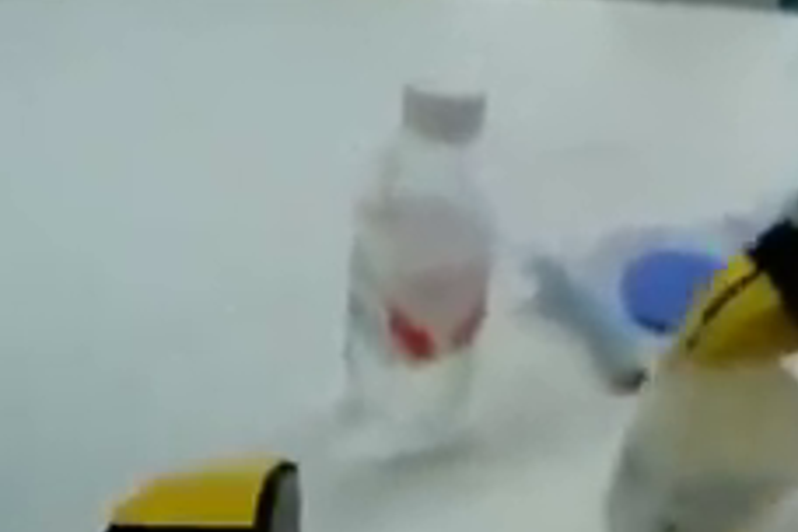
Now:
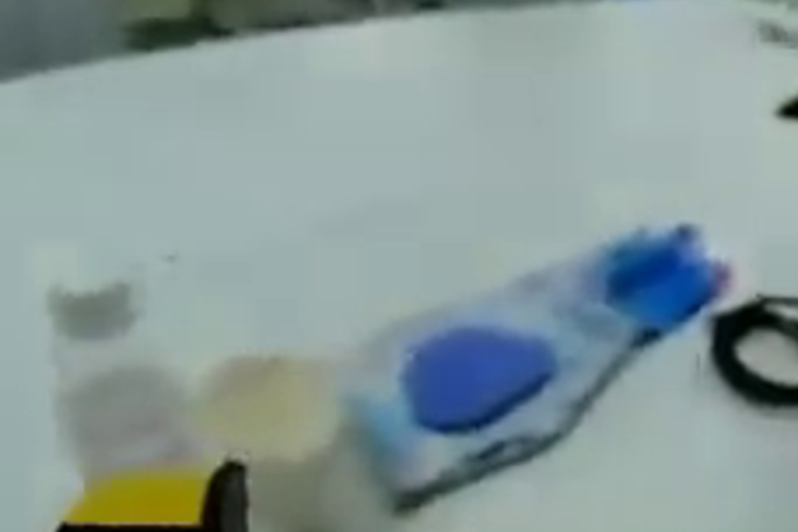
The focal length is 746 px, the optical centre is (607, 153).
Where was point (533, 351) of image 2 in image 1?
hidden
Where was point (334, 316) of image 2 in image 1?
[550, 225]
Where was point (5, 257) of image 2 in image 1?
[216, 128]
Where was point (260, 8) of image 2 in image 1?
out of view
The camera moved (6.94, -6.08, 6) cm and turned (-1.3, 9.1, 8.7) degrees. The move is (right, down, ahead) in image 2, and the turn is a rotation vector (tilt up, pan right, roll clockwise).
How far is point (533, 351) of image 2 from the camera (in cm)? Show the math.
Match in image 1: hidden, so can't triangulate
Depth ≈ 47.8 cm
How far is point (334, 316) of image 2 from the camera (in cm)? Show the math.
Match in image 1: (550, 225)
Lens distortion: too large to triangulate
Depth ≈ 49.5 cm
